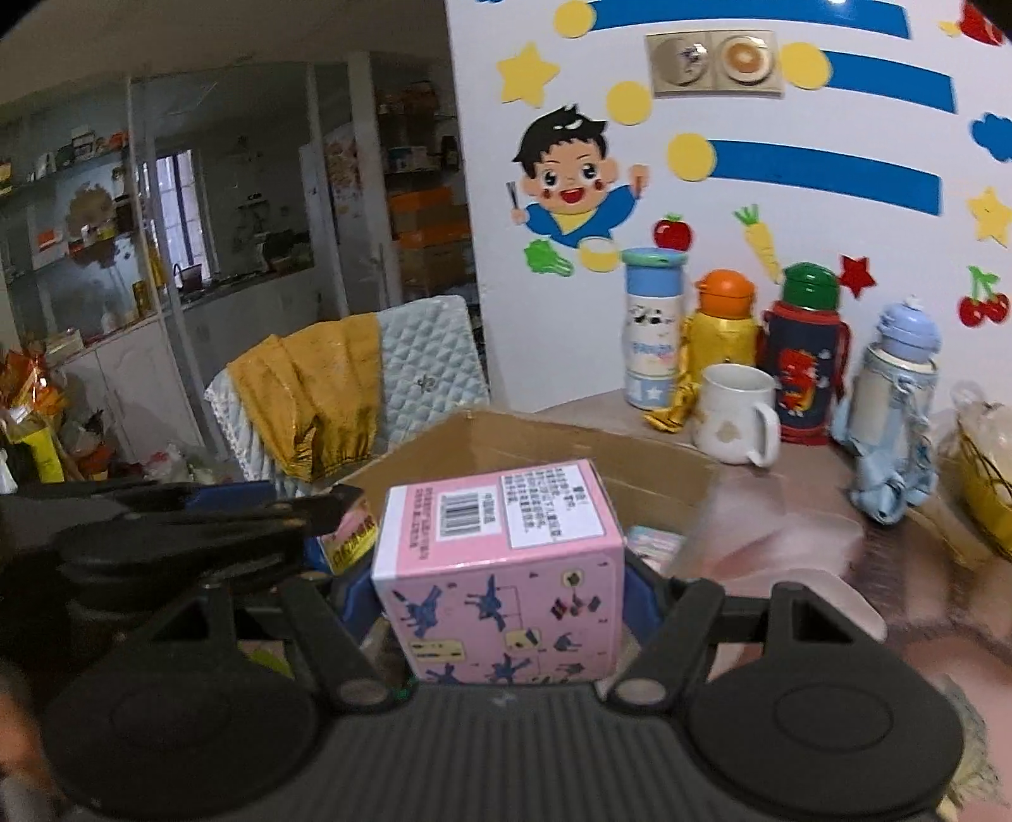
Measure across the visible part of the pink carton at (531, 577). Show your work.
Actual size ≈ 5.9 cm
Opposite edges: (380, 599), (623, 564)
Apparent size = √((623 - 380)² + (599 - 564)²) = 246 px
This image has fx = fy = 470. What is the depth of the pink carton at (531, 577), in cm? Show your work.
Distance from the camera = focal length · actual size / apparent size = 470 · 5.9 / 246 = 11.3 cm
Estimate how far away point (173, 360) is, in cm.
169.1
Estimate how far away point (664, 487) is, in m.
0.299
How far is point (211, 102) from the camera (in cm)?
203.9
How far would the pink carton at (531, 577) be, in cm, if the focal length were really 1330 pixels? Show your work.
Distance from the camera = focal length · actual size / apparent size = 1330 · 5.9 / 246 = 31.9 cm
